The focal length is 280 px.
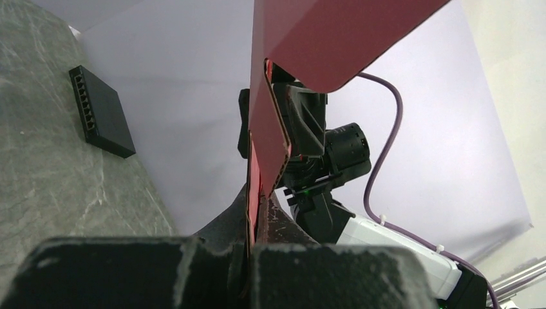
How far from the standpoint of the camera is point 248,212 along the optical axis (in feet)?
0.326

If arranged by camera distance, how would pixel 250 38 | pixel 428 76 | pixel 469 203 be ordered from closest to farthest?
pixel 250 38 < pixel 428 76 < pixel 469 203

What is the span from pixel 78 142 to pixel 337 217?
41.0 cm

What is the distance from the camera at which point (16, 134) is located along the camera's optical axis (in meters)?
0.332

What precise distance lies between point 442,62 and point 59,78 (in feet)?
2.744

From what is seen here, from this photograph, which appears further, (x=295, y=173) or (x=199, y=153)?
(x=199, y=153)

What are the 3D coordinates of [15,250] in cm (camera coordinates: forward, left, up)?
(26.8, 25.0, -9.2)

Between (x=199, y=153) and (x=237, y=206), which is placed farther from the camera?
(x=199, y=153)

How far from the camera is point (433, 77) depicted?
0.703 m

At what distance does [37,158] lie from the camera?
1.135 feet

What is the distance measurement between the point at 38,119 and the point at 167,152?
30.3 cm

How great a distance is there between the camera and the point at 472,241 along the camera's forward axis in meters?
0.767

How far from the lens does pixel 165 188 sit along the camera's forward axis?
0.675 meters

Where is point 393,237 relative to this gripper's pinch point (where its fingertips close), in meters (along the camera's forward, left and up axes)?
(0.218, -0.167, -0.091)

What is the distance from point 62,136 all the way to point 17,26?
196mm

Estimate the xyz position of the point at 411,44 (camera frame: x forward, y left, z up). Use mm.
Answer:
(689, -349, 279)

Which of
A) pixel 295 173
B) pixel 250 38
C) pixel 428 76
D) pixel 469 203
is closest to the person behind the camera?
pixel 295 173

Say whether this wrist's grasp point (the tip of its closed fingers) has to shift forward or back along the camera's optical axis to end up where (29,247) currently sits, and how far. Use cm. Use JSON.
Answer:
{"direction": "forward", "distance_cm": 13.3}

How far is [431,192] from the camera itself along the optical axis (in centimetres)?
73.7

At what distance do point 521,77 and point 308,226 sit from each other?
2.612 feet

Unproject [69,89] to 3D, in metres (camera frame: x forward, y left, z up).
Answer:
(0.482, 0.355, 0.118)

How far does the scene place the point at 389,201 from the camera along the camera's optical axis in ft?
2.380

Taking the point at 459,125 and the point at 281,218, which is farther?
the point at 459,125

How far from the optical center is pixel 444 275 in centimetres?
37.0

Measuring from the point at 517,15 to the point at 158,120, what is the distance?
96.1 cm

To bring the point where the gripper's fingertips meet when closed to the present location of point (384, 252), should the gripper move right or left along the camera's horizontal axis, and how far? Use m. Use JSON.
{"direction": "right", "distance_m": 0.020}

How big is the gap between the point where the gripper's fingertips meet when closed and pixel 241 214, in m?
0.052
